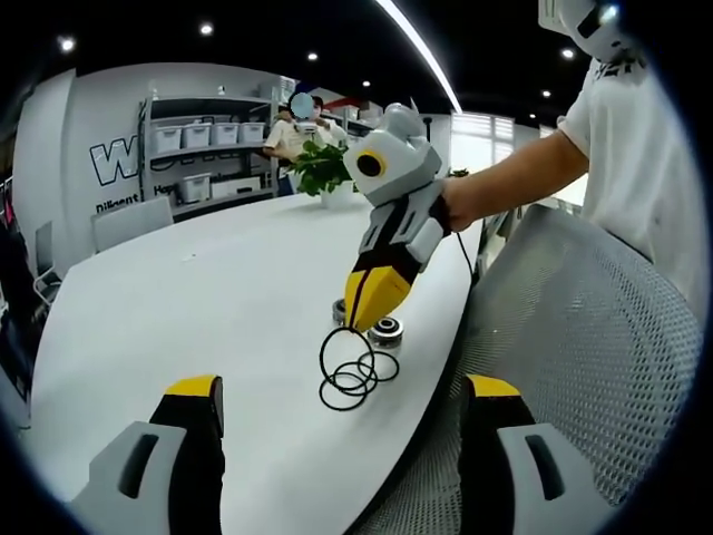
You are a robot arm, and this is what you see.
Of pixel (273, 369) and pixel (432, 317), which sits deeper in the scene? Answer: pixel (432, 317)
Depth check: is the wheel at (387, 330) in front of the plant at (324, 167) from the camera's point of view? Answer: yes
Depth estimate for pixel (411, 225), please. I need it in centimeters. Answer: about 16.9 cm
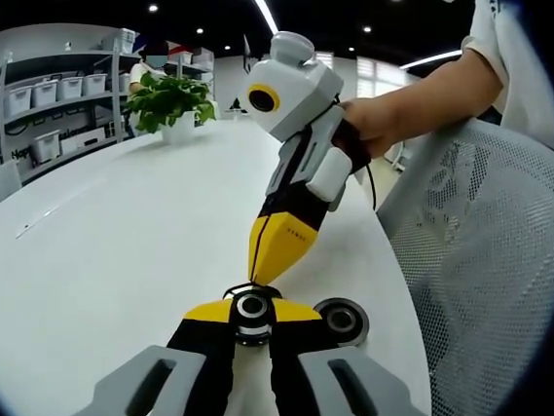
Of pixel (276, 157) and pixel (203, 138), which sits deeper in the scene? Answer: pixel (203, 138)
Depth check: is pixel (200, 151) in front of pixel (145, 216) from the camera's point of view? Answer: no
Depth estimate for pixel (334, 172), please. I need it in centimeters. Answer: about 13.2 cm
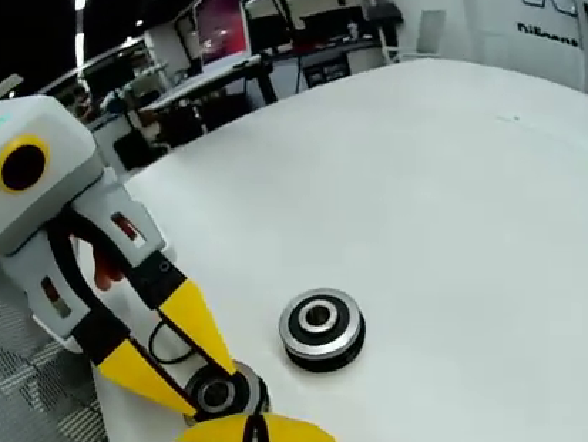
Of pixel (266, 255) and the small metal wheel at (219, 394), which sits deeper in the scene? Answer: pixel (266, 255)
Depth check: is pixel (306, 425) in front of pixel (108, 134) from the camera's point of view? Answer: yes
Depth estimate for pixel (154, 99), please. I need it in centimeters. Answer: about 73.6 cm
